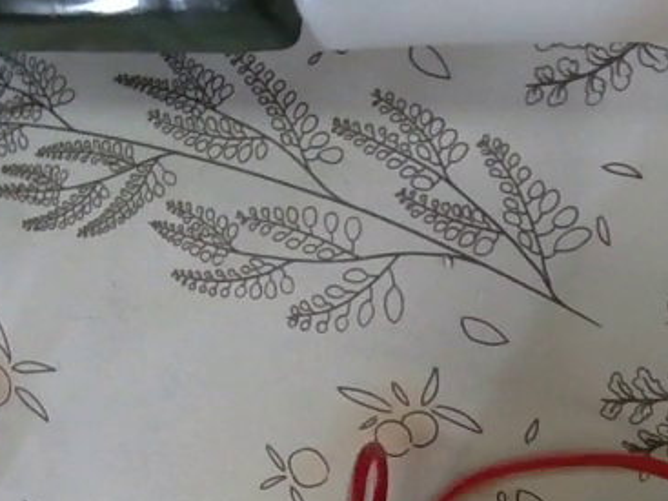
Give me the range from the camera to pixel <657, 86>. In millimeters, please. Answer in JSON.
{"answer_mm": 89}
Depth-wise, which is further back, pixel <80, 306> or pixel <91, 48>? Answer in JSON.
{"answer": "pixel <80, 306>"}
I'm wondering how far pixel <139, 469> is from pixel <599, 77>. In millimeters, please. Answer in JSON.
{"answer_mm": 84}
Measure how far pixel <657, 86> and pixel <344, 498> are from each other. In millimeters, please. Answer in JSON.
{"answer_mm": 68}
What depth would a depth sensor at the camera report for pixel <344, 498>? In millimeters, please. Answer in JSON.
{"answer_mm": 96}
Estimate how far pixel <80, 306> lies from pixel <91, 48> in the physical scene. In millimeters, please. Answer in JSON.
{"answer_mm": 43}
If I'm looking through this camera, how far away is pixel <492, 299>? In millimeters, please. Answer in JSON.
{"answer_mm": 93}
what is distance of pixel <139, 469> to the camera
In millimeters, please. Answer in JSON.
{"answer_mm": 104}
